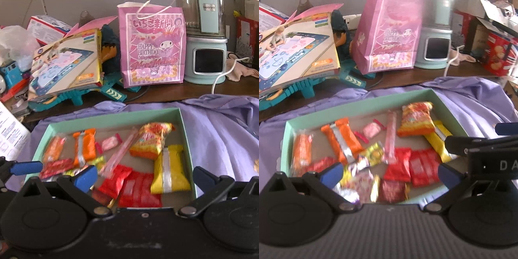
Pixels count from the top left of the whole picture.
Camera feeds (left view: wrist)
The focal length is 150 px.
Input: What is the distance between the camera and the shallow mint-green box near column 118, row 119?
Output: About 376 mm
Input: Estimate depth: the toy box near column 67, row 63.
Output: About 454 mm
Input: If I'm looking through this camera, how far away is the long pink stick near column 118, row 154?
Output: About 317 mm
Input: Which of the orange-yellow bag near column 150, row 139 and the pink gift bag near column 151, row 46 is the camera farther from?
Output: The pink gift bag
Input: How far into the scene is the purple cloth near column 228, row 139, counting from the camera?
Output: About 300 mm
